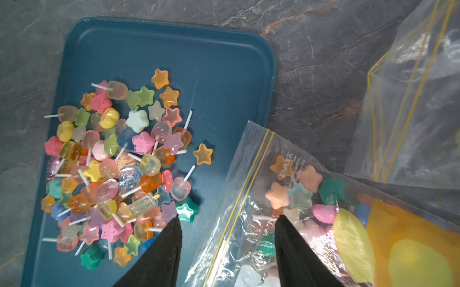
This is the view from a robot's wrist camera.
Does the ziploc bag at (x=369, y=235) lie left or right of the jaws? Answer: Right.
Current distance from fingertips to the blue tray at (x=219, y=64)? Roughly is fine. Answer: 15cm.
Is moving up or moving down in the wrist cam view what aims the gripper at the ziploc bag at (x=369, y=235)? Answer: Down.
